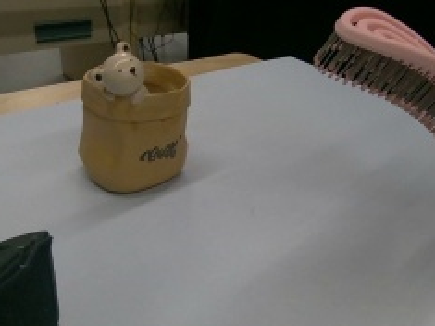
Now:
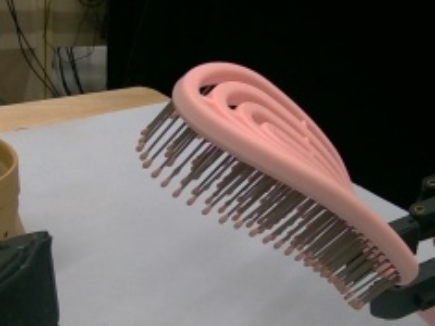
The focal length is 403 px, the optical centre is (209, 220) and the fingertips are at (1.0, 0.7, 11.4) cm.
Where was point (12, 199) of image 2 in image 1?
[185, 109]
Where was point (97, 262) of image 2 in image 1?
[233, 170]
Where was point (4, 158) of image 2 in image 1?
[175, 81]
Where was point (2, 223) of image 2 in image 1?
[178, 127]
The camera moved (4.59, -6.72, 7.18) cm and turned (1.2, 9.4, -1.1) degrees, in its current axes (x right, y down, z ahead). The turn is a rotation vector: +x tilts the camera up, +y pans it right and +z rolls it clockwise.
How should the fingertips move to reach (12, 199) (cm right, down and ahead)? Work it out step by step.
Match in image 1: (185, 109)
Lens distortion: small
With the camera's turn undone = (185, 109) rotated by (-1.2, -9.4, 1.1) degrees = (120, 115)
Parallax in x = 120 − 12 = 108 px
Pixels from centre = 120 − 209 = -89 px
Depth = (focal length × move right − pixels from centre × move ahead) / parallax = (403 × 4.59 − (-89) × 7.18) / 108 = (1849.77 − (-639.02)) / 108 = 2488.79 / 108 = 23.0 cm
Right of the camera = (x − centre x) × depth / focal length = (12 − 209) × 23.0 / 403 = -11.2 cm
Down from the camera = (y − centre y) × depth / focal length = (199 − 220) × 23.0 / 403 = -1.2 cm
From the fingertips = (right, down, depth) − fingertips = (-11.2, -1.2, 23.0) − (1.0, 0.7, 11.4) = (-12.2, -1.9, 11.6) cm
If I closed now, would that point be between the fingertips? no
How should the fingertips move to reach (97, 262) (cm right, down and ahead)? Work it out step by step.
Match in image 1: (233, 170)
Lens distortion: small
With the camera's turn undone = (233, 170) rotated by (-1.2, -9.4, 1.1) degrees = (168, 178)
Parallax in y = 178 − 262 = -84 px
Pixels from centre = 178 − 220 = -42 px
Depth = (focal length × move down − pixels from centre × move ahead) / parallax = (403 × (-6.72) − (-42) × 7.18) / (-84) = (-2708.16 − (-301.56)) / (-84) = -2406.6 / (-84) = 28.6 cm
Right of the camera = (x − centre x) × depth / focal length = (97 − 209) × 28.6 / 403 = -7.9 cm
Down from the camera = (y − centre y) × depth / focal length = (262 − 220) × 28.6 / 403 = 3.0 cm
From the fingertips = (right, down, depth) − fingertips = (-7.9, 3.0, 28.6) − (1.0, 0.7, 11.4) = (-8.9, 2.3, 17.2) cm
If I closed now, would that point be between the fingertips? no
